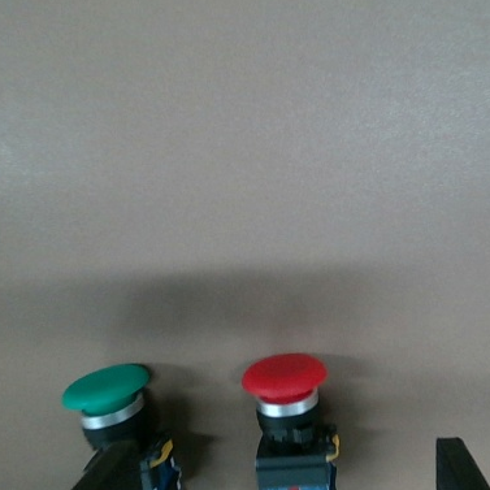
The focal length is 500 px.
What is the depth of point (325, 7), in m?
0.227
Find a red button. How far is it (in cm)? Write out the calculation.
Position in the image: (290, 441)
Edge pixels: (257, 449), (340, 439)
Apparent span = sqrt((340 - 257)^2 + (449 - 439)^2) = 84 px
Physical span: about 3.9 cm
Depth = focal length * physical span / apparent span = 500 * 3.9 / 84 = 23.2 cm
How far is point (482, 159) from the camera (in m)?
0.232
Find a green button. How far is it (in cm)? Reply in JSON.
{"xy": [111, 413], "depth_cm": 22.8}
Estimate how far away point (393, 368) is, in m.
0.248
